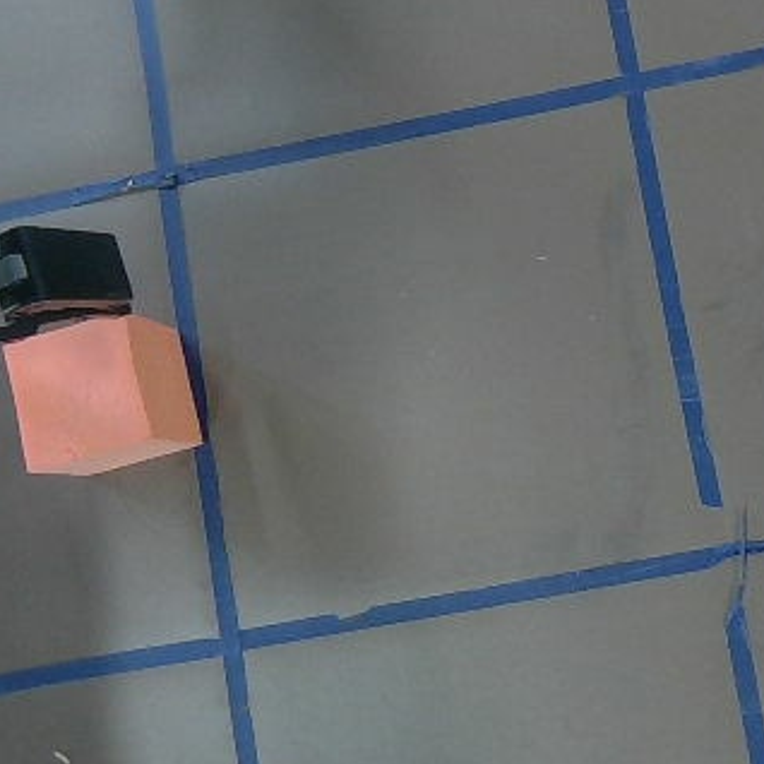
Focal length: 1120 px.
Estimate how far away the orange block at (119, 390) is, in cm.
49.2
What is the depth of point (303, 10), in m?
0.565
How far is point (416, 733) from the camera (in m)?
0.530
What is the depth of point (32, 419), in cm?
49.5
